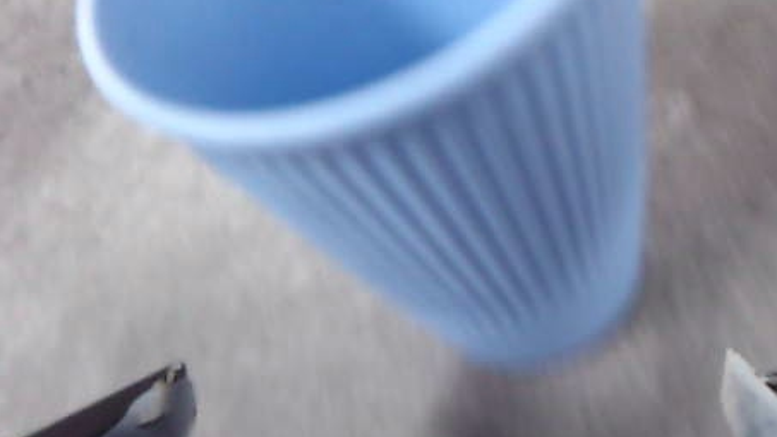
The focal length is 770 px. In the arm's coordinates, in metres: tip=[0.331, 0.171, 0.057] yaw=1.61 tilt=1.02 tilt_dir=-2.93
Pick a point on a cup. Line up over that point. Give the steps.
Cup: at (421, 119)
Going straight down, the gripper lands at: (465, 385)
Error right in the image ≈ 0.012 m, after correcting for the viewing angle (in raw pixels, the point is left of the landing spot)
Error up in the image ≈ 0.000 m
Image right, in the arm's axes = (cos(yaw), sin(yaw)) = (cos(1.61), sin(1.61)) = (-0.039, 0.999)
Image up, in the arm's axes = (-sin(yaw), cos(yaw)) = (-0.999, -0.039)
Move = error right * image right + error up * image up = 0.012 * (-0.039, 0.999) + 0.000 * (-0.999, -0.039) = (0.000, 0.012) m
Goal = tip + move = (0.331, 0.171) + (0.000, 0.012) = (0.331, 0.183) m
Length of the move = sqrt(0.000^2 + 0.012^2) = 0.012 m
Lined up before the move (within 0.02 m)? 0.012 < 0.02, so yes
